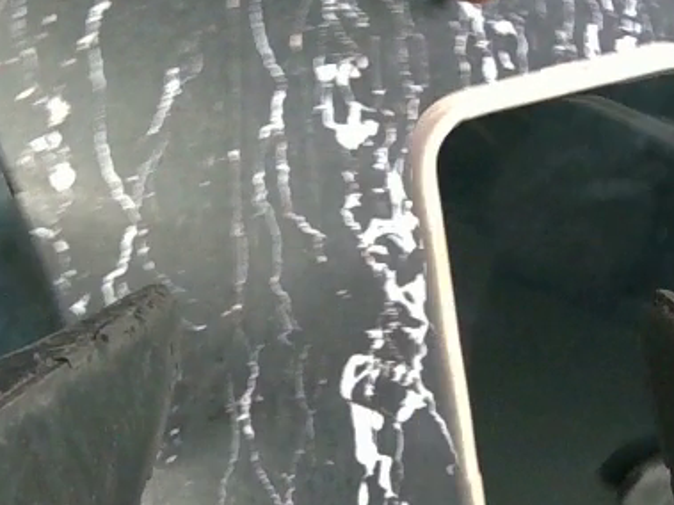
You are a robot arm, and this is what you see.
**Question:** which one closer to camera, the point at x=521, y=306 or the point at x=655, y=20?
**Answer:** The point at x=521, y=306.

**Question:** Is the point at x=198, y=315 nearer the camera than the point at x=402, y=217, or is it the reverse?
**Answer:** The point at x=198, y=315.

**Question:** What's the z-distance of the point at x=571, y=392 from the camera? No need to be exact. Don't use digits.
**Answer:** One hundred ninety-four millimetres.

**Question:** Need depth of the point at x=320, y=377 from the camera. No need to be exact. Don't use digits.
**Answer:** Three hundred twenty-six millimetres.

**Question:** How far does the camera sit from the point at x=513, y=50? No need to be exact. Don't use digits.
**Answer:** Four hundred forty-six millimetres.

